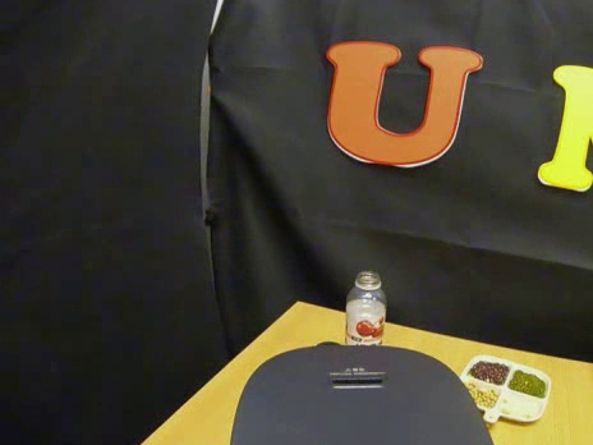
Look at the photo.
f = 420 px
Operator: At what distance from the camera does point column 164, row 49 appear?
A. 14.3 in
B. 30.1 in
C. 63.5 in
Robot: B
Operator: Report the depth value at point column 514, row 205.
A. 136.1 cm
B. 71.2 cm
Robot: B
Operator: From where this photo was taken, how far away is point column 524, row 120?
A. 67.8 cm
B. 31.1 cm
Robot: A
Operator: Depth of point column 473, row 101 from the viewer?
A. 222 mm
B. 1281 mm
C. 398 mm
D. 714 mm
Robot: D
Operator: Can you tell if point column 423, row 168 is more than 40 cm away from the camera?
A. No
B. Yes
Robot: B
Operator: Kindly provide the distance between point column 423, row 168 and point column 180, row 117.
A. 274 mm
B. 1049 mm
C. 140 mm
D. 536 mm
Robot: D
